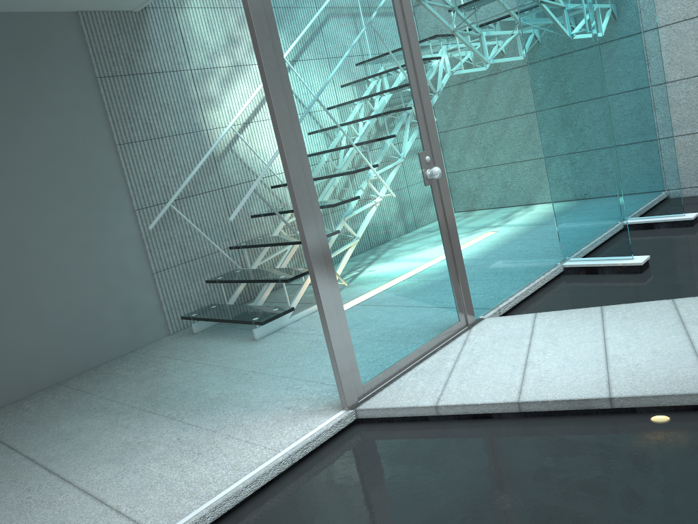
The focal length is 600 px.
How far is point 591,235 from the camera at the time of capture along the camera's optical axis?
10.6 feet

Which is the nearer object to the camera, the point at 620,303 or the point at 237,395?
the point at 237,395

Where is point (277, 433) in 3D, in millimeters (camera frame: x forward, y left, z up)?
(2086, 248, -664)

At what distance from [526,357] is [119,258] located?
97.6 inches

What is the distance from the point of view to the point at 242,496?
1.78m

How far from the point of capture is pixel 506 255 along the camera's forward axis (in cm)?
296

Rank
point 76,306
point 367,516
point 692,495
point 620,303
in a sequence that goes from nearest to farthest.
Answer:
point 692,495, point 367,516, point 620,303, point 76,306

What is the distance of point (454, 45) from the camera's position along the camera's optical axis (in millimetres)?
2737

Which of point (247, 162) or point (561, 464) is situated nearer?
point (561, 464)

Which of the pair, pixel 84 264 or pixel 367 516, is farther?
pixel 84 264

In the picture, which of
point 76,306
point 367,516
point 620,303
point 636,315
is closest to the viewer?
point 367,516

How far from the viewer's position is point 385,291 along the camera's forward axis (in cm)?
232

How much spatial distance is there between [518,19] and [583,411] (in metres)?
2.14

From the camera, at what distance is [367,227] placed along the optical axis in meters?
2.27

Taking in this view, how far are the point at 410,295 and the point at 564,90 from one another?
58.8 inches

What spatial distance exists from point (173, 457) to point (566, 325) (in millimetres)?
1580

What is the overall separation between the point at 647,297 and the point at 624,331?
1.82ft

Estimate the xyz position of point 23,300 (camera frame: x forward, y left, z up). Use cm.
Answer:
(323, 174, -32)

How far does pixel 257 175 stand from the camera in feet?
14.3

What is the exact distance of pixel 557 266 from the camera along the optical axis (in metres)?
3.33

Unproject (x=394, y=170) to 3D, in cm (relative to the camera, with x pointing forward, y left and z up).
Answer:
(240, -18, 28)

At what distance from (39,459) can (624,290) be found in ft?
8.63

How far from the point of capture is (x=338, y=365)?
211 centimetres
